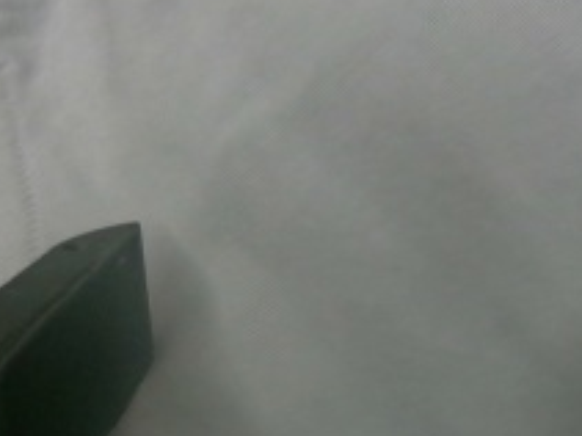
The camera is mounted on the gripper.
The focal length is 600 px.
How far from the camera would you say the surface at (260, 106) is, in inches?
Close to 5.3 inches.
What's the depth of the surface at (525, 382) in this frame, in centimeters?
Roughly 11.0 centimeters from the viewpoint.
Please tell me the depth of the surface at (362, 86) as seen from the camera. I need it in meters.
0.132 meters.
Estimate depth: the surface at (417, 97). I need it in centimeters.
Its depth is about 12.8 centimeters.
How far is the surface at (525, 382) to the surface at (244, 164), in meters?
My estimate is 0.072 meters.
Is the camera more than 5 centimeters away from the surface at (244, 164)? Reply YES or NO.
YES
